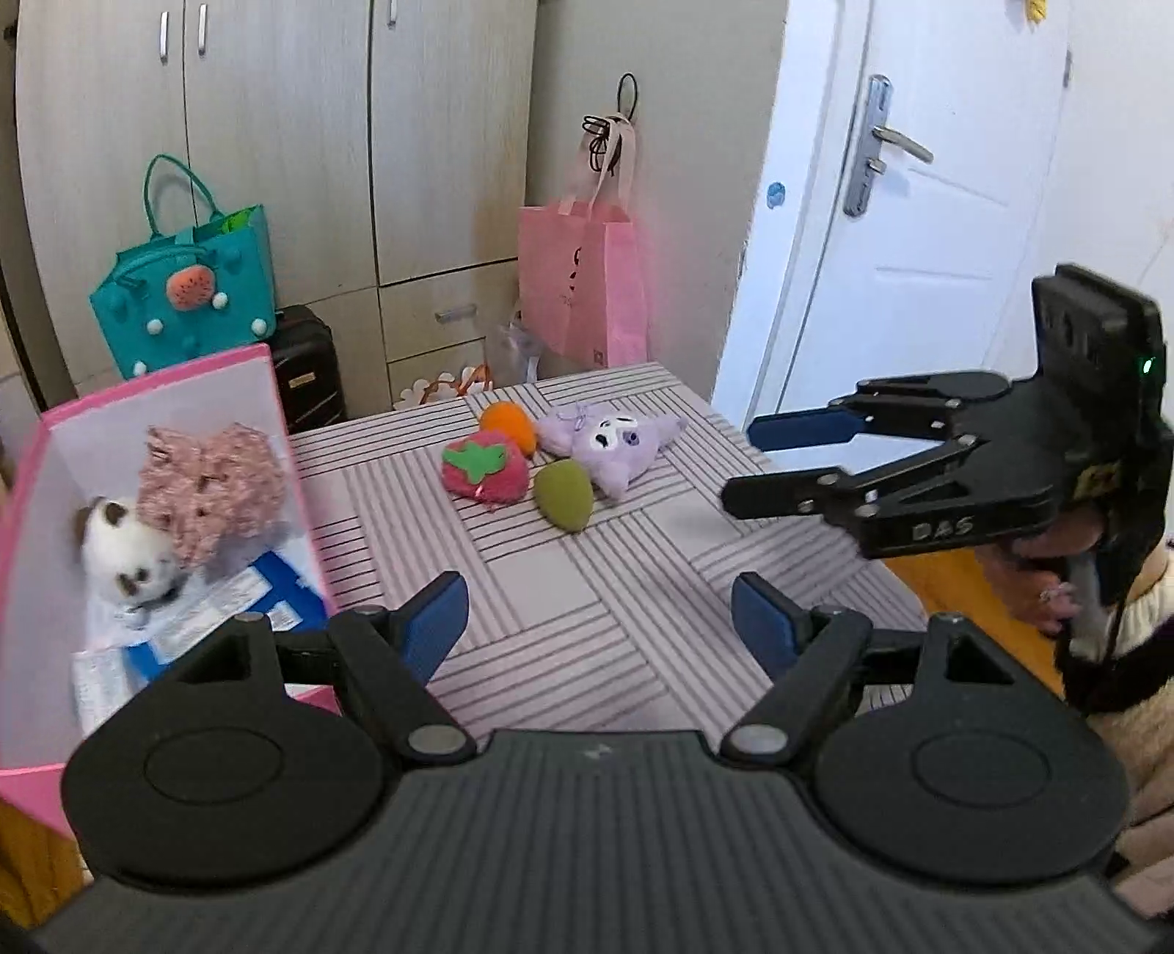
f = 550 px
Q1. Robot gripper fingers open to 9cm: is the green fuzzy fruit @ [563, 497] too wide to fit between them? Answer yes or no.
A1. no

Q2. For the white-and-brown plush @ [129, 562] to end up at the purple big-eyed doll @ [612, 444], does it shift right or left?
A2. right

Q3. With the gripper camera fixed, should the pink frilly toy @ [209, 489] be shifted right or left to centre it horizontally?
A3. right

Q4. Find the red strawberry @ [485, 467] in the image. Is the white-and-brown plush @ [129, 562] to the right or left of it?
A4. left

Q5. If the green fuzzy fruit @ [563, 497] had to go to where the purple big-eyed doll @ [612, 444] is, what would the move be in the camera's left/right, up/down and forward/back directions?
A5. 3cm right, 4cm up, 4cm forward

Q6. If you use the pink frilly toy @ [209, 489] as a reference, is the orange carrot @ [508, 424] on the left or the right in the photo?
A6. right

